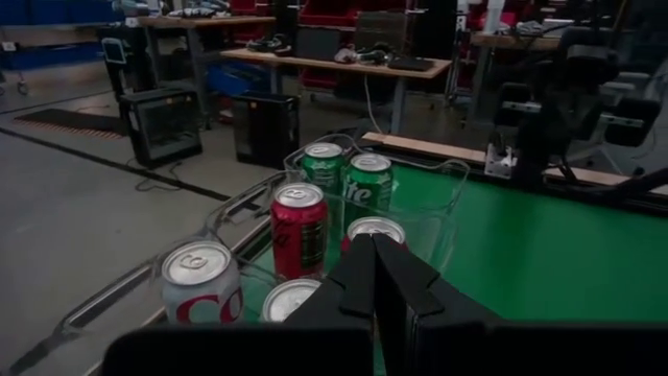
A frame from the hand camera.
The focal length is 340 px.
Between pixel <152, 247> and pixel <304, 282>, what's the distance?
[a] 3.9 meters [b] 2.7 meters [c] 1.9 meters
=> [c] 1.9 meters
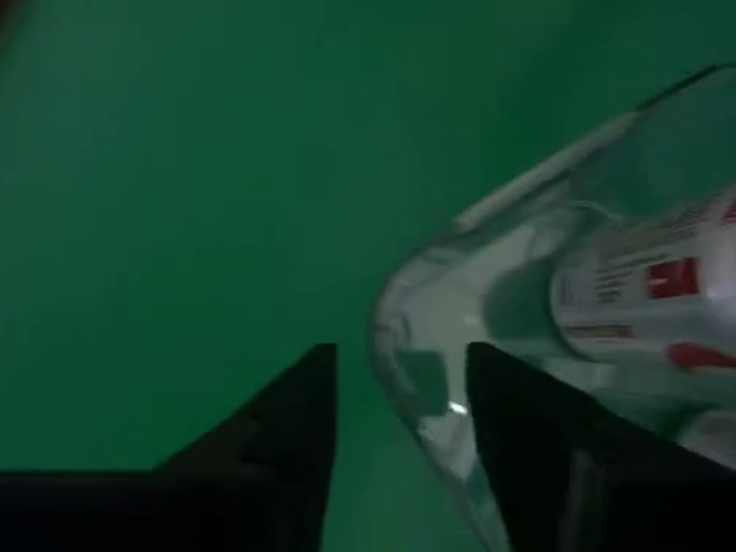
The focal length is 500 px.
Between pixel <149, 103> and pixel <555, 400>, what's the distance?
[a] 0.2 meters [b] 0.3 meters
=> [b] 0.3 meters
